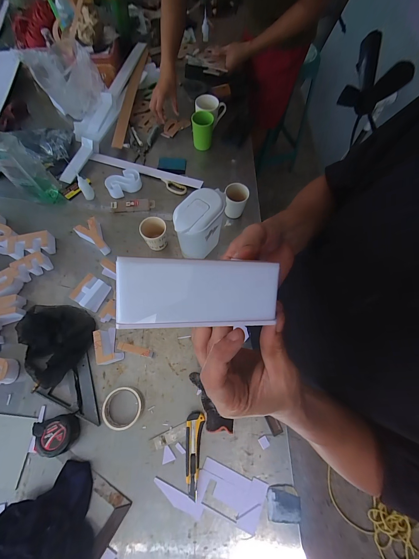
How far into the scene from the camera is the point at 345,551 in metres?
1.119

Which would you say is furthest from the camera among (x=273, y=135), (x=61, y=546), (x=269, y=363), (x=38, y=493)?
(x=273, y=135)

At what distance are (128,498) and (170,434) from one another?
146 millimetres

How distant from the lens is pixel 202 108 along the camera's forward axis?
847mm

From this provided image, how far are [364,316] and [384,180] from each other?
155 mm

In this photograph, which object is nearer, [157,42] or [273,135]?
[157,42]

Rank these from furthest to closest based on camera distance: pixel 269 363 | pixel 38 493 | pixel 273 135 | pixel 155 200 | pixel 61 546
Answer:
pixel 273 135 → pixel 155 200 → pixel 38 493 → pixel 61 546 → pixel 269 363

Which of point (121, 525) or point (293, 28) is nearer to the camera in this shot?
point (121, 525)

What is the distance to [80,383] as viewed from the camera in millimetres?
605

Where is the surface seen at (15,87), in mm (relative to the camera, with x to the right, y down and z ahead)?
(-855, -845, 1060)

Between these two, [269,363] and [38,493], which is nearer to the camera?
[269,363]

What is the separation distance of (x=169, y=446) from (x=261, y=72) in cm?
128.5

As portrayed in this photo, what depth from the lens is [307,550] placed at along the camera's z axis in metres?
1.079

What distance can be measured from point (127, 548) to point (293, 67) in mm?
1607

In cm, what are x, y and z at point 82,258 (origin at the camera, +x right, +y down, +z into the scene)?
(-38.7, -6.3, 73.7)

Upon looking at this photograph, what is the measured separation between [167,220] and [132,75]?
68.2 cm

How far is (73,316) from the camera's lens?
655 millimetres

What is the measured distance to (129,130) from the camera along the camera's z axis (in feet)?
3.024

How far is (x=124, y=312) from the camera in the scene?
0.147m

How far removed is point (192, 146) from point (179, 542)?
44.28 inches

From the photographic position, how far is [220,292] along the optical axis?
0.164 meters

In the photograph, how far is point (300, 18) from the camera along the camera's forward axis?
84.0 cm

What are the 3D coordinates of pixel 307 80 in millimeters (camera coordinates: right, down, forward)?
(527, -1074, 1301)
